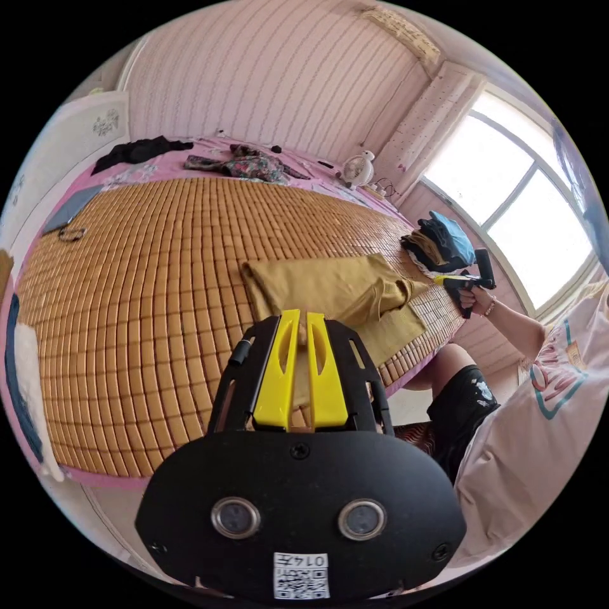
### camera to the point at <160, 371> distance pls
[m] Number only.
0.189

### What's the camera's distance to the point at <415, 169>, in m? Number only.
1.270

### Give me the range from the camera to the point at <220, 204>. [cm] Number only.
42.7

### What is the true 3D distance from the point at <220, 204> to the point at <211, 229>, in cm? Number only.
13.1

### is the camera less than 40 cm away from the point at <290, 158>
no

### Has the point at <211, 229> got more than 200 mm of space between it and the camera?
yes

